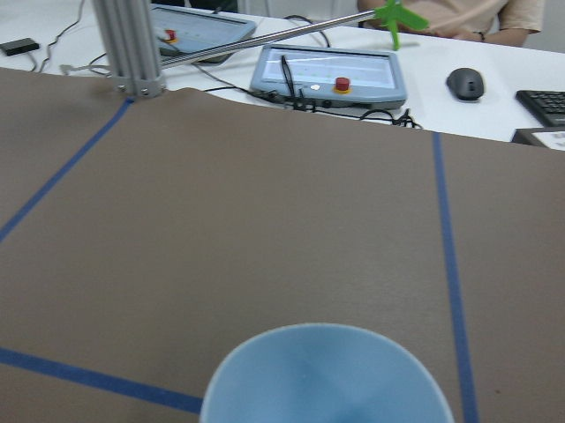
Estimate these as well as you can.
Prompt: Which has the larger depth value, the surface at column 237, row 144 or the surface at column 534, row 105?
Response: The surface at column 534, row 105, I'd say.

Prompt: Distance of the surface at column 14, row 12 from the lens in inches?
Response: 42.4 inches from the camera.

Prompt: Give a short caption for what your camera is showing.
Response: Brown work surface with blue tape lines

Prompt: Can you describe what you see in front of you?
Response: A brown tabletop marked with blue lines has a pale blue rounded object at the near edge, while a metal post, control pendants with red buttons, a mouse and part of a person are visible beyond it.

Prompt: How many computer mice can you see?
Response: There is one computer mouse.

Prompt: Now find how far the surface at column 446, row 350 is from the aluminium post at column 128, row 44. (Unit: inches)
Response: Around 19.3 inches, point to point.

